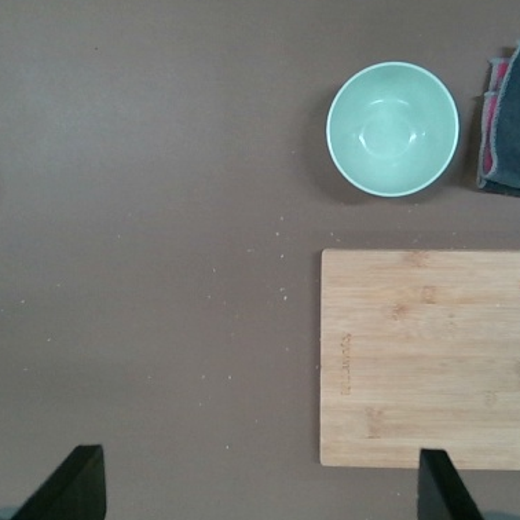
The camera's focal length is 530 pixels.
If the robot picked up the wooden cutting board located at (431, 334), which way would it have to carry it in the image to reach the green bowl located at (391, 124), down or up?
A: down
B: up

B

Is the green bowl located at (391, 124) skinnier than 10 inches?
A: No
B: Yes

B

which direction does the wooden cutting board located at (431, 334) have to move sideways to be centered in the pic?
A: right
B: left

B

